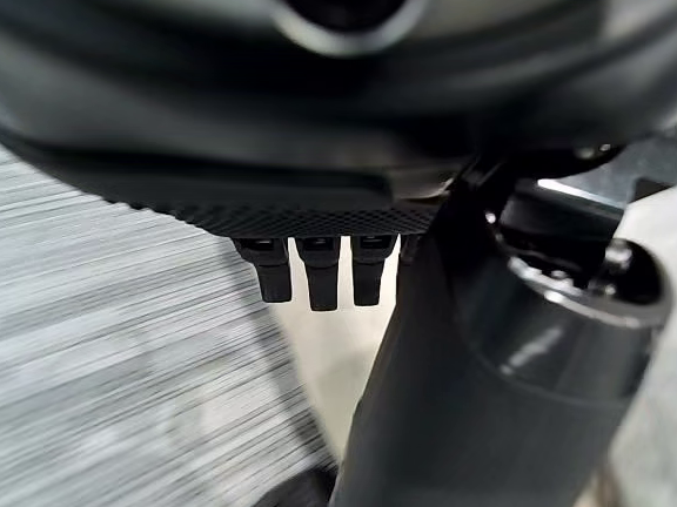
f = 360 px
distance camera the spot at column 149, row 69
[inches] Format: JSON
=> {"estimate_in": 1.8}
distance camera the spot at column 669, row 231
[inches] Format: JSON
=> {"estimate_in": 6.6}
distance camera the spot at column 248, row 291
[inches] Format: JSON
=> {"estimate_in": 25.5}
